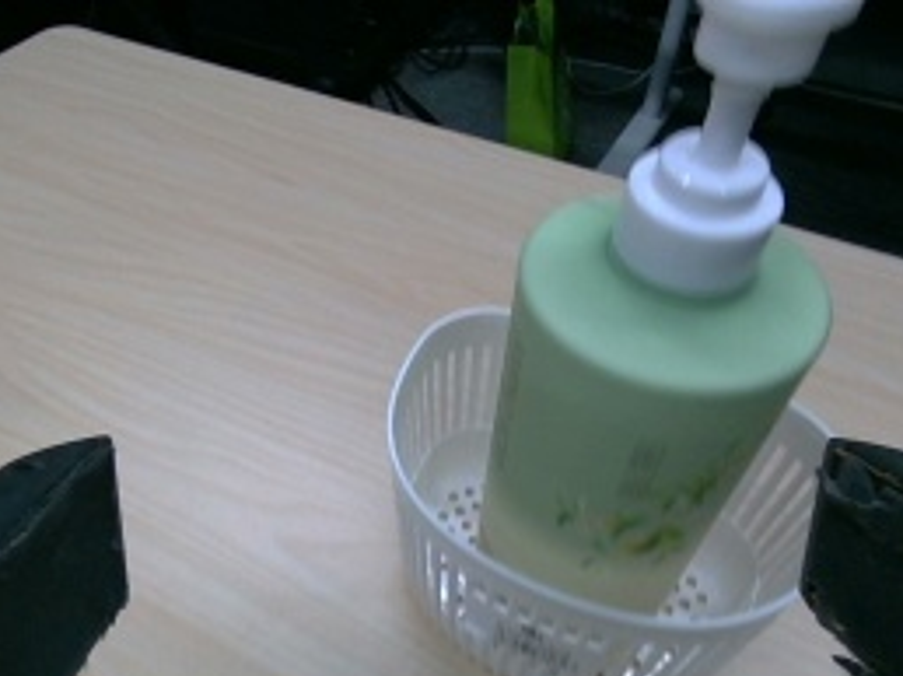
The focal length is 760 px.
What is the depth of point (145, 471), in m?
0.383
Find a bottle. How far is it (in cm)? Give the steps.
Position in the image: (670, 309)
Edges: (518, 271), (829, 319)
Apparent size = sqrt((829 - 518)^2 + (319 - 271)^2) = 315 px
Physical size ≈ 7.5 cm
Distance = focal length * physical size / apparent size = 760 * 7.5 / 315 = 18.1 cm
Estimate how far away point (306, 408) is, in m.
0.409
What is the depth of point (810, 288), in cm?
18.6
